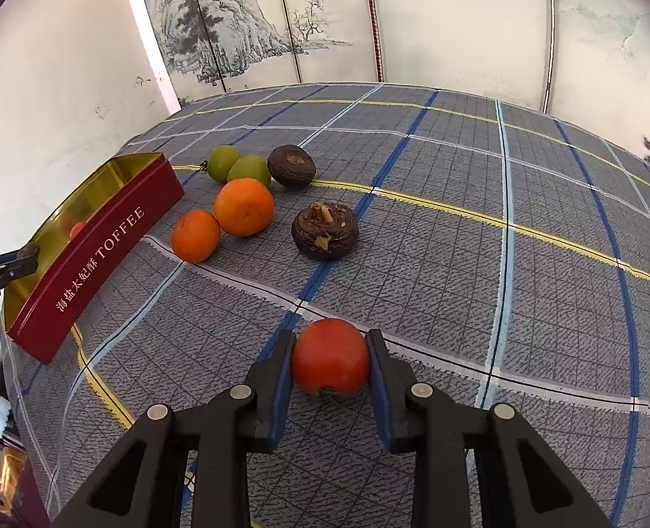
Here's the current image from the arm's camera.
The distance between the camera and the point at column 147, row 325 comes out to 15.5cm.
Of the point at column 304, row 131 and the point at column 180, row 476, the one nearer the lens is the point at column 180, row 476.
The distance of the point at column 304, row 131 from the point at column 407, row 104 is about 15.5cm.
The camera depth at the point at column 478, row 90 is 57.7cm.
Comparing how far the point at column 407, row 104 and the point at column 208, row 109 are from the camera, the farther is the point at column 208, row 109.
